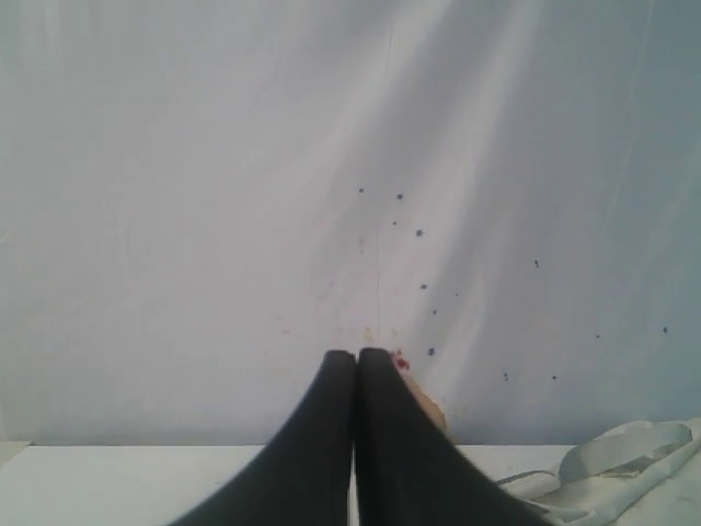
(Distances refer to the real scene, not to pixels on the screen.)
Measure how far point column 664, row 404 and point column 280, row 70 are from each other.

Approx. 30.1 inches.

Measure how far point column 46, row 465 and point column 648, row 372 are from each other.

Approx. 36.6 inches.

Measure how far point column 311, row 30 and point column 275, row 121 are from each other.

Approx. 5.5 inches.

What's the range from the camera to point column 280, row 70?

Approx. 31.1 inches.

